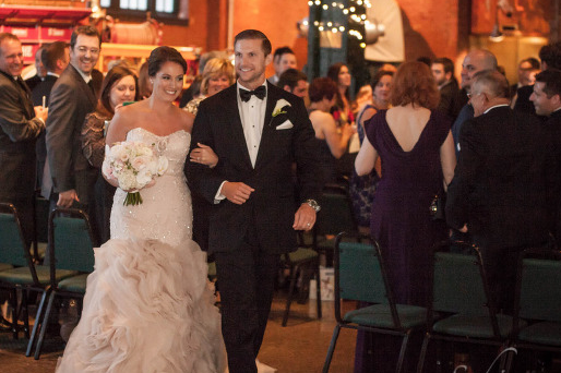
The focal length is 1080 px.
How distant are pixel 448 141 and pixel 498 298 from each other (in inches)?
36.3

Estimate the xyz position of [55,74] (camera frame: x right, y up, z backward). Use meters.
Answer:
(-1.86, 0.92, -8.82)

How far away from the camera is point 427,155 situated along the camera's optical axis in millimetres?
6068

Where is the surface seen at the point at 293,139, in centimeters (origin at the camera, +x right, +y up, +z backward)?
(6, 24, -543)

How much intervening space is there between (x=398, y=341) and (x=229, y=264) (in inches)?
53.4

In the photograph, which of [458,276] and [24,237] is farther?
[24,237]

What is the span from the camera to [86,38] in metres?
7.32

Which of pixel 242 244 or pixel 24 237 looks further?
pixel 24 237

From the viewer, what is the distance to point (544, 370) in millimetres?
6374

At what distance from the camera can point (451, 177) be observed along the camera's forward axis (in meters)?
6.13

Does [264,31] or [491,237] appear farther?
[264,31]

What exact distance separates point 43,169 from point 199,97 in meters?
1.38

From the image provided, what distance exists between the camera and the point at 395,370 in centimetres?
614

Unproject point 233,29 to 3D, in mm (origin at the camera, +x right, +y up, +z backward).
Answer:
(-946, 3122, -21447)

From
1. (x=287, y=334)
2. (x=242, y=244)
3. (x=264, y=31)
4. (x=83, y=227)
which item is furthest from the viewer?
(x=264, y=31)

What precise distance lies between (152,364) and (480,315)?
1654mm

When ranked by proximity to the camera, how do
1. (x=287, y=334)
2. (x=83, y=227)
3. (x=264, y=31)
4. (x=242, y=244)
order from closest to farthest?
(x=242, y=244) → (x=83, y=227) → (x=287, y=334) → (x=264, y=31)

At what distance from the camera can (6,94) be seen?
734 cm

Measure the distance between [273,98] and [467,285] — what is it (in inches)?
53.0

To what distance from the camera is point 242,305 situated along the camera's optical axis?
208 inches

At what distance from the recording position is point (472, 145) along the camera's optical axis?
5918 mm

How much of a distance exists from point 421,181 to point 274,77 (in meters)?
5.37

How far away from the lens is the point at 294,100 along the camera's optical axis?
5.45 meters
